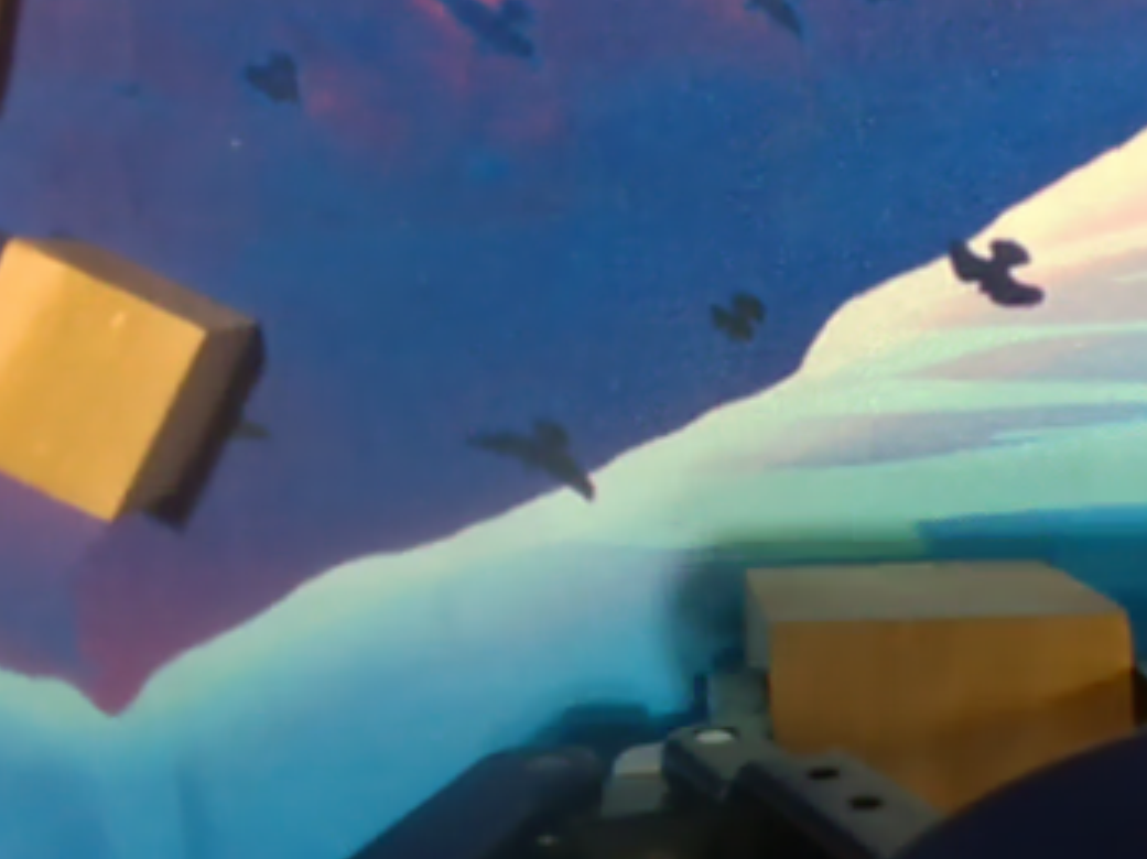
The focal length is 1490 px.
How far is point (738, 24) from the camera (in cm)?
23.7
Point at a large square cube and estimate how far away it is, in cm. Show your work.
Pixel: (950, 669)
Opposite edges: (771, 685), (1132, 685)
Size in the image = 1132 − 771 = 361 px
Actual size ≈ 4.2 cm
Depth = focal length × actual size ÷ size in the image = 1490 × 4.2 ÷ 361 = 17.3 cm
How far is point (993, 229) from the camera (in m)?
0.24
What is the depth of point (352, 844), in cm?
24.4
